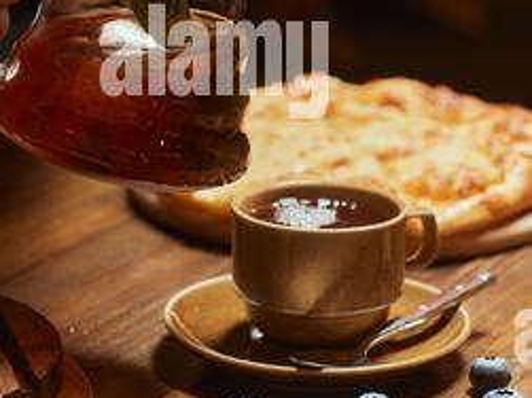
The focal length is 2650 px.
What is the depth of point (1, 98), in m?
1.261
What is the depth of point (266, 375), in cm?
126.1
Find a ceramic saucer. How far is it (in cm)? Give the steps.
Position in the image: (270, 360)
Edges: (166, 324), (458, 346)
Apparent size = sqrt((458 - 166)^2 + (346 - 324)^2) = 293 px
Actual size ≈ 14.6 cm
Depth = focal length * actual size / apparent size = 2650 * 14.6 / 293 = 132.0 cm
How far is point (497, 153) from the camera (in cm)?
156.8
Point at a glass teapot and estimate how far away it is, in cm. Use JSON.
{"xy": [136, 47], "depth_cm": 122.7}
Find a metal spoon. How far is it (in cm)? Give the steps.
Position in the image: (401, 324)
Edges: (306, 369), (494, 276)
Apparent size = sqrt((494 - 306)^2 + (369 - 276)^2) = 210 px
Actual size ≈ 10.6 cm
Depth = focal length * actual size / apparent size = 2650 * 10.6 / 210 = 133.8 cm
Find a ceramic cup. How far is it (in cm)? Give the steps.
Position in the image: (325, 263)
Edges: (234, 280), (435, 244)
Apparent size = sqrt((435 - 234)^2 + (280 - 244)^2) = 204 px
Actual size ≈ 9.9 cm
Depth = focal length * actual size / apparent size = 2650 * 9.9 / 204 = 128.6 cm
